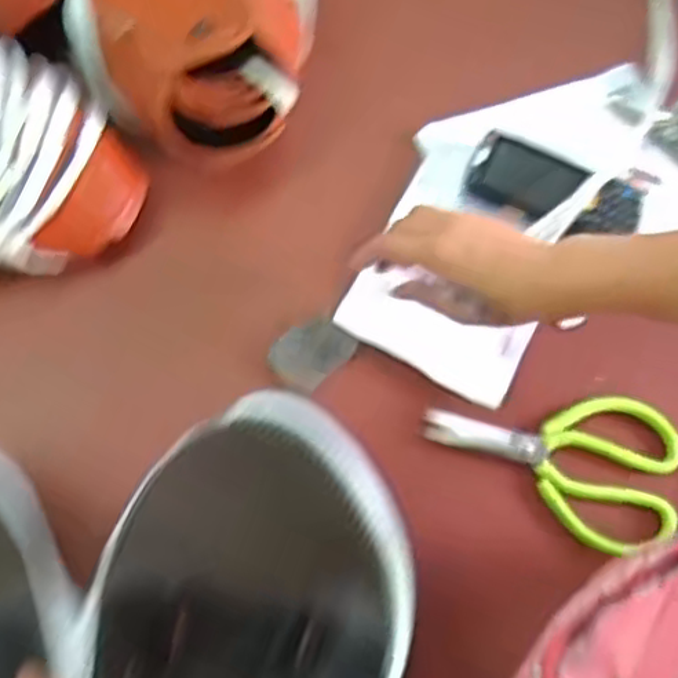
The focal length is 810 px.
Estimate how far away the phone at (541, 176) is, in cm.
69.9
